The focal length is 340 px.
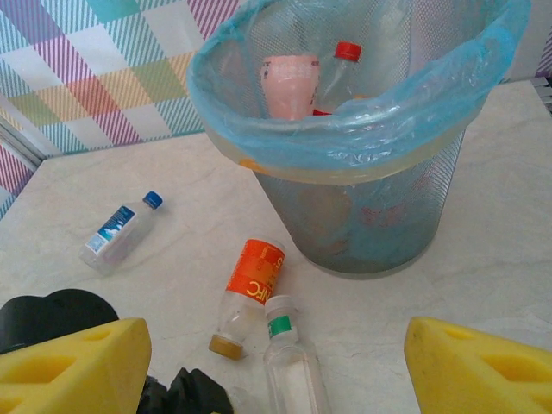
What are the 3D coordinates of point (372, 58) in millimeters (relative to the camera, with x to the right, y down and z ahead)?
(122, -182, 409)

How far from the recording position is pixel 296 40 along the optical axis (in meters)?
0.41

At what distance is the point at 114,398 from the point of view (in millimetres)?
75

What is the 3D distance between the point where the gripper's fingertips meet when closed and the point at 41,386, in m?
0.05

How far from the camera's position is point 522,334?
1.177ft

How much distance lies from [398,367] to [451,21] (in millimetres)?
362

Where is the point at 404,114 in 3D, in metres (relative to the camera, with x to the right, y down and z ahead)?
(0.082, -0.058, 0.209)

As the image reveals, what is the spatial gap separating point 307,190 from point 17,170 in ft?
3.02

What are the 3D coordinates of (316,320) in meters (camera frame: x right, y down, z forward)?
(0.057, 0.143, 0.431)

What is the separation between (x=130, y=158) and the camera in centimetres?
78.0

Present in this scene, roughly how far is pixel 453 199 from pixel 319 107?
23.5 centimetres

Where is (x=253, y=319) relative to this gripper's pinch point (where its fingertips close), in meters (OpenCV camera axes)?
(-0.025, 0.104, 0.331)

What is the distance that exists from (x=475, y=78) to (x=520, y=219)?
1.021ft

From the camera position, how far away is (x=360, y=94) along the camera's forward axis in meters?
0.43

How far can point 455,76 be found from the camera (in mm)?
207

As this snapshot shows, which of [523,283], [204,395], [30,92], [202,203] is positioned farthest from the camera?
[30,92]

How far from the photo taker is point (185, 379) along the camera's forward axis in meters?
0.30

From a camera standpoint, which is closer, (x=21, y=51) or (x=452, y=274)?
(x=452, y=274)

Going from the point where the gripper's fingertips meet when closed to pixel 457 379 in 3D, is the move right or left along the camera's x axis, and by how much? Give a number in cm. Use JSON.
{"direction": "right", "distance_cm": 3.6}

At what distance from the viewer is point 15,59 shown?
2.287 ft

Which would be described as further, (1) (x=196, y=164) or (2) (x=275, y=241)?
(1) (x=196, y=164)

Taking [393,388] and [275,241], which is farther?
[275,241]

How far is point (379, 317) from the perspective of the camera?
16.17 inches

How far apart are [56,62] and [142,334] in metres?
0.80

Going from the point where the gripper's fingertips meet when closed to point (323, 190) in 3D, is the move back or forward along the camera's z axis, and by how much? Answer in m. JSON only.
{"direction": "forward", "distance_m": 0.209}

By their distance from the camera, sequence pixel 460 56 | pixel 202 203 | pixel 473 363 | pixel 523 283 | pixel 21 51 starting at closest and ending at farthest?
pixel 473 363 < pixel 460 56 < pixel 523 283 < pixel 202 203 < pixel 21 51

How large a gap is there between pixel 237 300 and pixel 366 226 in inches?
7.35
